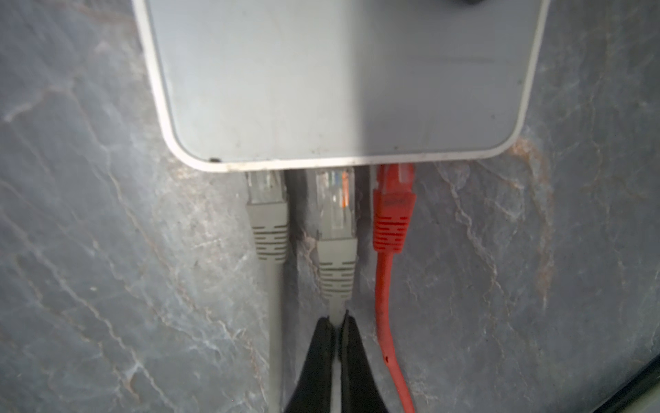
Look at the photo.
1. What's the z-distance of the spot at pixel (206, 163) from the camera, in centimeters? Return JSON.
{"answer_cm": 6}
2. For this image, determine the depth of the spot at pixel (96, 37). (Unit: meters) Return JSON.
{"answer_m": 0.07}
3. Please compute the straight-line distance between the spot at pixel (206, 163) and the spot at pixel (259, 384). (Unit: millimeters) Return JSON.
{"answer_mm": 109}
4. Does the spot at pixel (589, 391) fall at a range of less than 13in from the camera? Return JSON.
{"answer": true}
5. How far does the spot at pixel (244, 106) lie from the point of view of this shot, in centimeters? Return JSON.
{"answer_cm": 6}
